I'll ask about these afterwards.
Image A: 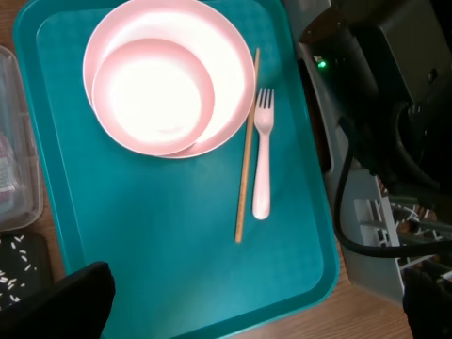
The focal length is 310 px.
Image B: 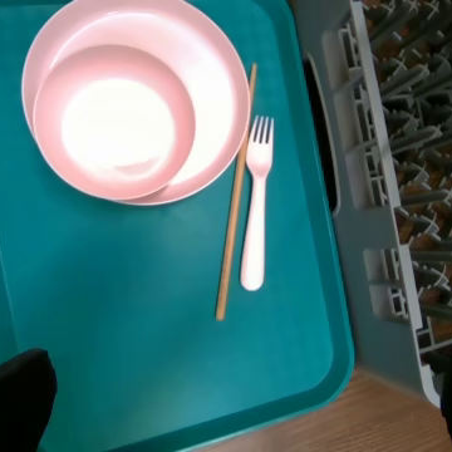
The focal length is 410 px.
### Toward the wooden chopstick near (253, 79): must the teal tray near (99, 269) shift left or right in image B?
right

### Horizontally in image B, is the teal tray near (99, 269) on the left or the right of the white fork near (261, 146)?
left

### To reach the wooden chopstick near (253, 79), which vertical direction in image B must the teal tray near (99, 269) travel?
up

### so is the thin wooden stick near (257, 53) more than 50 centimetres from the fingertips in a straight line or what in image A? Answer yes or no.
no

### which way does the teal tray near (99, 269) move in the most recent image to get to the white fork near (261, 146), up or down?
up

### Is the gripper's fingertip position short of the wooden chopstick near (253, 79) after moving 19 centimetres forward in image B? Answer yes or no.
yes

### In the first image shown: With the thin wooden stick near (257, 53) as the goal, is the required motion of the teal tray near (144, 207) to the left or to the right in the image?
right

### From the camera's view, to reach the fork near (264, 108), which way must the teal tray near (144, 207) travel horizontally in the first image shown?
right

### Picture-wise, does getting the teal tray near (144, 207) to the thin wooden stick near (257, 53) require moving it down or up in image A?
up

